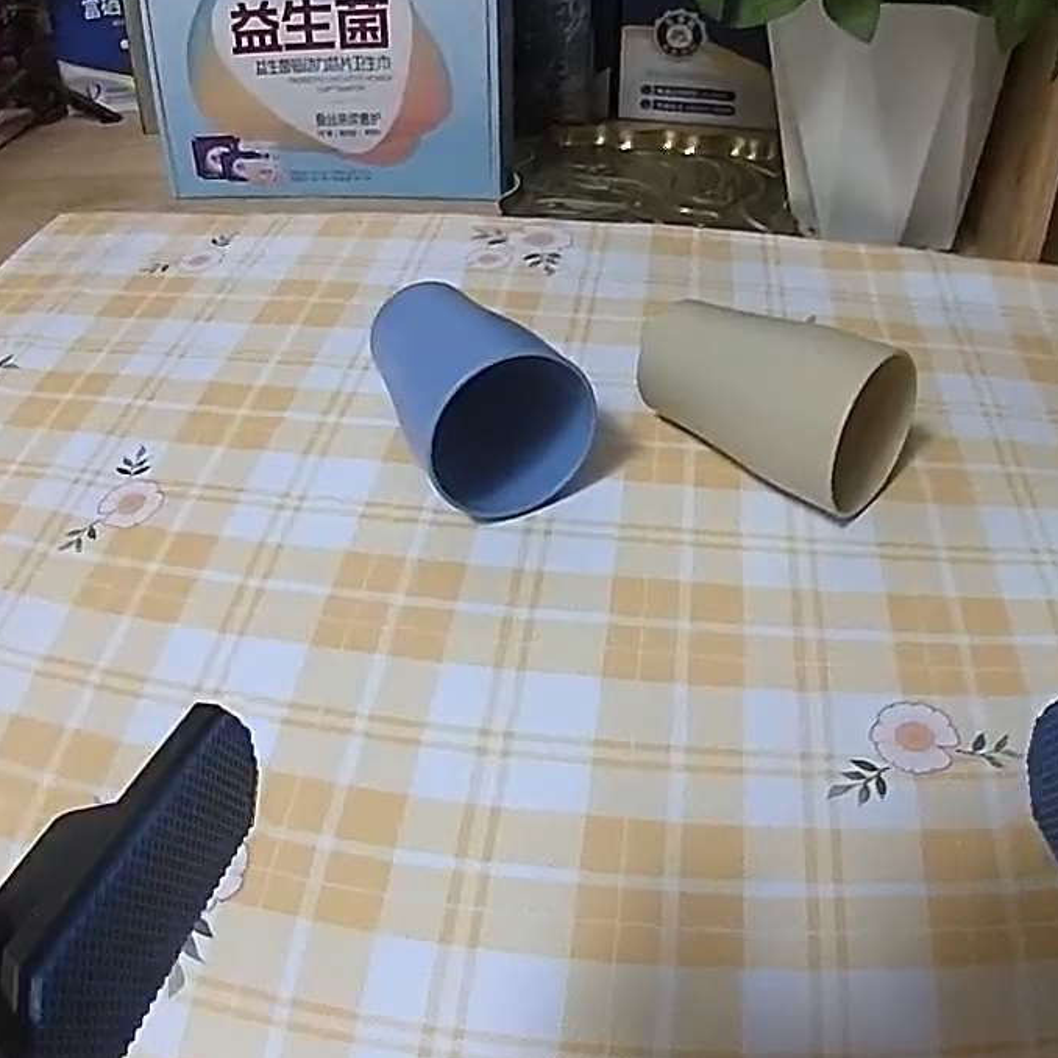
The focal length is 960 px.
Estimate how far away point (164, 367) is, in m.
0.450
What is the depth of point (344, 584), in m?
0.345
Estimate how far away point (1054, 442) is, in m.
0.436
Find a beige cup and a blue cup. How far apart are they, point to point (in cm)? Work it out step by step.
Beige cup: pixel (802, 403), depth ≈ 35.7 cm
Blue cup: pixel (500, 417), depth ≈ 40.4 cm
Offset in the image plane ≈ 12.0 cm
Depth offset = 40.4 − 35.7 = 4.7 cm
Straight-line distance = √(offset in the image plane² + depth offset²) = √(12.0² + 4.7²) = 12.9 cm
